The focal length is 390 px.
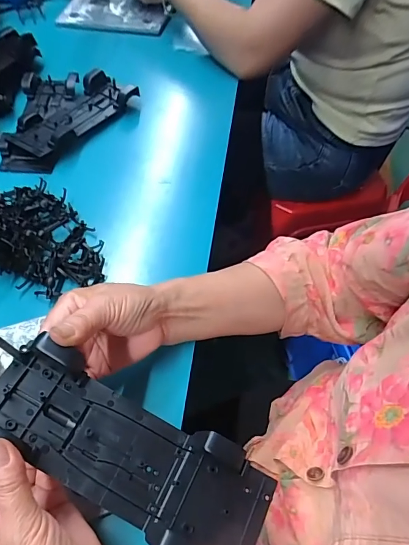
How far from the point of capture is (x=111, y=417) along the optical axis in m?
0.238

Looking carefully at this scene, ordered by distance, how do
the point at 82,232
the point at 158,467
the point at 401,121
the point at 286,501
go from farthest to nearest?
the point at 401,121 → the point at 82,232 → the point at 286,501 → the point at 158,467

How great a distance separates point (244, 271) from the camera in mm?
376

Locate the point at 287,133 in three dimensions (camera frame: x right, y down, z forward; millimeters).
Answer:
(148, -252, 883)

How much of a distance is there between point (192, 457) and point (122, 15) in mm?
809

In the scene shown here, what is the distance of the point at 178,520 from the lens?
212 millimetres

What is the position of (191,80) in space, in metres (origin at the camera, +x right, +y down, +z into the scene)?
(-0.034, -0.287, 0.702)

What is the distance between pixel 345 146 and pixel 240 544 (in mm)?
773

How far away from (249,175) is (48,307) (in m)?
0.778

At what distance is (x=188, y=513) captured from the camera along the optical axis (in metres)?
0.216

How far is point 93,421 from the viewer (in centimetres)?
23.3

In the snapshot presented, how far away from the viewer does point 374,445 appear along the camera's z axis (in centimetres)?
26.3

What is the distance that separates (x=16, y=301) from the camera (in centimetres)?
38.3

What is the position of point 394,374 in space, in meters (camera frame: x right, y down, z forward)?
(0.131, 0.079, 0.289)

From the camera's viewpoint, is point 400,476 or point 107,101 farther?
point 107,101

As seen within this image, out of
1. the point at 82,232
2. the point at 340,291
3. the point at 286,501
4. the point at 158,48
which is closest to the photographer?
the point at 286,501

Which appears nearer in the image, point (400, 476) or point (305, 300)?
point (400, 476)

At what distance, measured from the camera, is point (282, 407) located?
17.30 inches

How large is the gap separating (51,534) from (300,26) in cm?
67.5

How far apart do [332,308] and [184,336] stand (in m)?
0.146

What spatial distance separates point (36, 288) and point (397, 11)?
0.631 m

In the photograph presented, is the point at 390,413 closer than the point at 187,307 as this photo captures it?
Yes

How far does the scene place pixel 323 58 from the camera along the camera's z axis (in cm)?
75.6
